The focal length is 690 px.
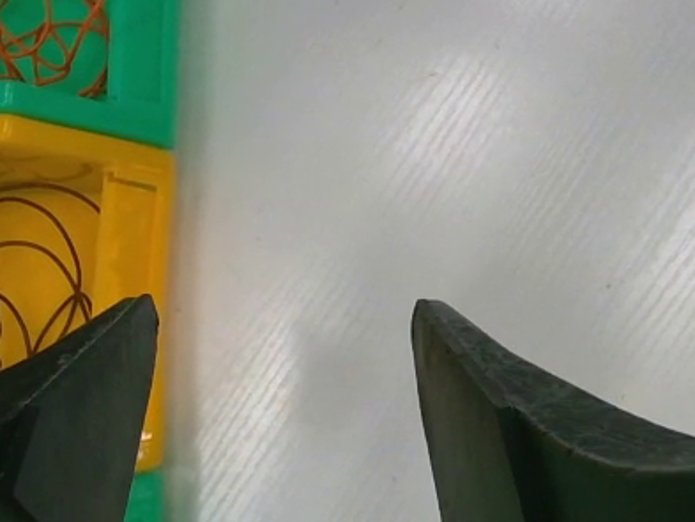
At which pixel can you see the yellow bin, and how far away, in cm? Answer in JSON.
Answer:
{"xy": [131, 218], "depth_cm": 25.0}

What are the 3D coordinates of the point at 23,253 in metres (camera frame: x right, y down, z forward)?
(-0.136, -0.003, 0.282)

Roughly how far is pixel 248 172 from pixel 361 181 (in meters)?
0.048

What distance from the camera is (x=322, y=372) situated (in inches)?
10.99

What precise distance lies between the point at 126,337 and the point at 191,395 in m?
0.158

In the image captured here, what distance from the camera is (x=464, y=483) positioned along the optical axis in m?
0.110

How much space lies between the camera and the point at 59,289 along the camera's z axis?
0.280 metres

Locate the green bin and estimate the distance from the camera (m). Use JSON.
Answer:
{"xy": [137, 112], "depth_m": 0.251}

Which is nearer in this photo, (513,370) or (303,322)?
(513,370)

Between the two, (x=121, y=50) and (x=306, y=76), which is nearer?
(x=121, y=50)

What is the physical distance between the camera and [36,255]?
0.281 meters

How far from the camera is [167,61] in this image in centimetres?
26.2

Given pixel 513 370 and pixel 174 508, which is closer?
pixel 513 370

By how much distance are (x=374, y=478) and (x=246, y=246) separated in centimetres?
10.5

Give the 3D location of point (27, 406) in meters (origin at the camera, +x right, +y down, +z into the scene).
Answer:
(-0.041, 0.019, 0.087)

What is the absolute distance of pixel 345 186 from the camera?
0.286 m

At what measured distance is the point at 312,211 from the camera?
28.6 centimetres

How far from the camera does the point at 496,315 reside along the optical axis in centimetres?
27.8

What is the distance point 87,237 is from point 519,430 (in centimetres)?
23.7
